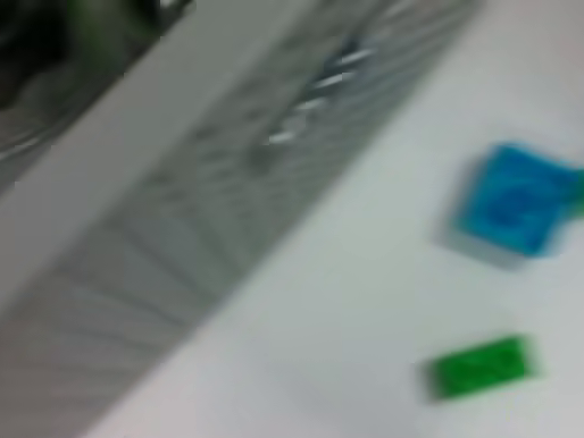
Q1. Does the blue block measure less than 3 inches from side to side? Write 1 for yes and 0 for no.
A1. 1

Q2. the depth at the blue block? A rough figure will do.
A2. approx. 9 inches

